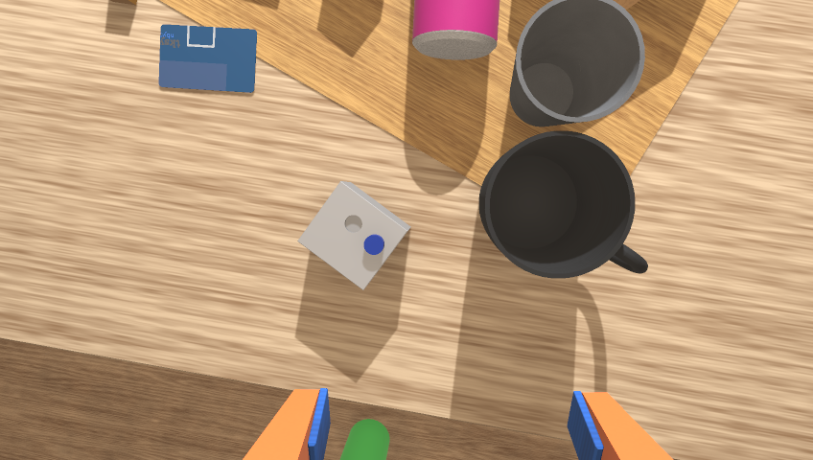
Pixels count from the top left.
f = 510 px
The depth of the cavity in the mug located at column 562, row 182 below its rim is 11 cm.
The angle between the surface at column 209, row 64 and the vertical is 90 deg.
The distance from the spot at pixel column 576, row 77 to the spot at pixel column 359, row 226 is 21 cm.
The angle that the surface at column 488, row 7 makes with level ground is 45 deg.
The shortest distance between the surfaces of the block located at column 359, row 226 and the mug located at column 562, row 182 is 6 cm.
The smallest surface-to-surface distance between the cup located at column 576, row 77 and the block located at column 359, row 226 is 13 cm.
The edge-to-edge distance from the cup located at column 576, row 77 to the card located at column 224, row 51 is 22 cm.
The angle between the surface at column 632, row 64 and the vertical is 6 deg.
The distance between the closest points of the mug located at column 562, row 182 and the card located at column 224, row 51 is 21 cm.
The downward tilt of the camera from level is 85 deg.
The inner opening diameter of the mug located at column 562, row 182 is 9 cm.
